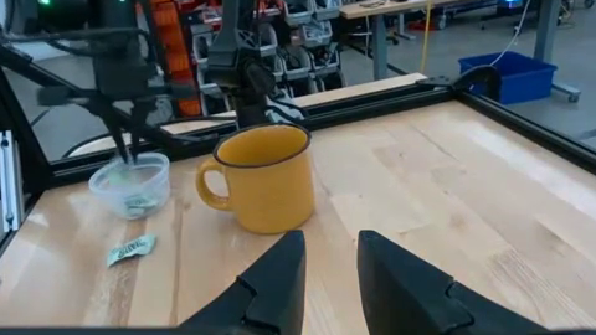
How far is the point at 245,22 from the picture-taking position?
0.616 m

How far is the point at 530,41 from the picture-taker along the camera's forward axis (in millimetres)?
3464

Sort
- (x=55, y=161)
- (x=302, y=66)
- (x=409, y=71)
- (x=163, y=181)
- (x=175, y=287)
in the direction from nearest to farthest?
(x=175, y=287) → (x=163, y=181) → (x=55, y=161) → (x=302, y=66) → (x=409, y=71)

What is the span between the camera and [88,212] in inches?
21.74

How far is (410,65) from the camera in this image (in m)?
3.504

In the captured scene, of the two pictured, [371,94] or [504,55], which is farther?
[504,55]

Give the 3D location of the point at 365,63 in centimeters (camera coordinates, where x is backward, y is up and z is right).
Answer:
(-359.4, 91.7, 59.8)

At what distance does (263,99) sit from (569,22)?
185.53 inches

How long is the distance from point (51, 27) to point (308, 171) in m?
0.304

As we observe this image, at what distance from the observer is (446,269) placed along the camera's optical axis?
1.225 ft

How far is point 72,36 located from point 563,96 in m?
3.005

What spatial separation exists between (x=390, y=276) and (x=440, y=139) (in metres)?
0.561

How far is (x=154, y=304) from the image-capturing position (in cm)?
38.3

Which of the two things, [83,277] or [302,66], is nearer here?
[83,277]

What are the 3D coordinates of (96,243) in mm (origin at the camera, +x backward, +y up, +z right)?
(-486, -94, -249)

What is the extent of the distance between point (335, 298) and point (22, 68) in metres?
0.524

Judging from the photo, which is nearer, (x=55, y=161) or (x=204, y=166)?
(x=204, y=166)

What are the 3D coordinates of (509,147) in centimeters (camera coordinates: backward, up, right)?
(-55.5, 2.8, 29.0)

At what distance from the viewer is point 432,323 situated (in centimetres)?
6.1

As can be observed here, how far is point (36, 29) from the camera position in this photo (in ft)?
1.296

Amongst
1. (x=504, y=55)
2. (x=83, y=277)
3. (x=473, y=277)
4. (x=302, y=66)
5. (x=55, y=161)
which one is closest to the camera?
(x=473, y=277)

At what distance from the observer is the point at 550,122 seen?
7.787 feet

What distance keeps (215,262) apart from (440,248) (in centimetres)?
23.2
